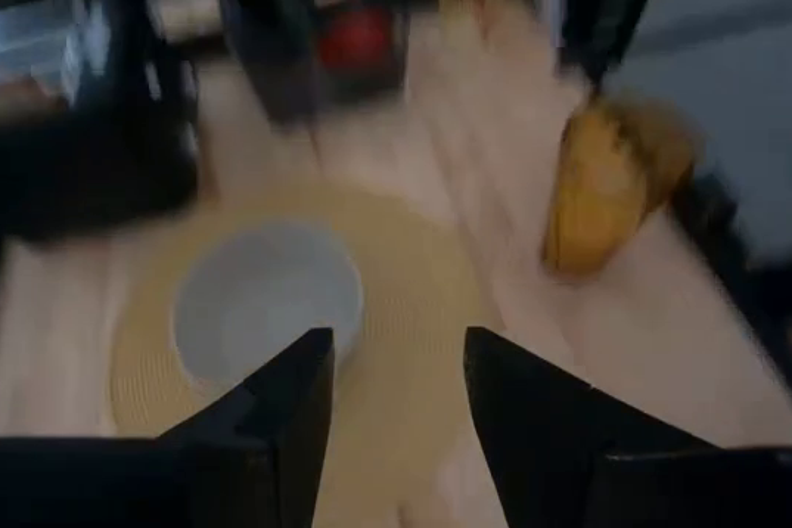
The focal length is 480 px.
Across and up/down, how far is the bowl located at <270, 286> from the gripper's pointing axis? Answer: The alignment correction needed for the bowl located at <270, 286> in the gripper frame is 10.5 cm left and 12.4 cm down.
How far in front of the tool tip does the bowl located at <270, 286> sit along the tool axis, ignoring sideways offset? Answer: 34.7 cm or so.
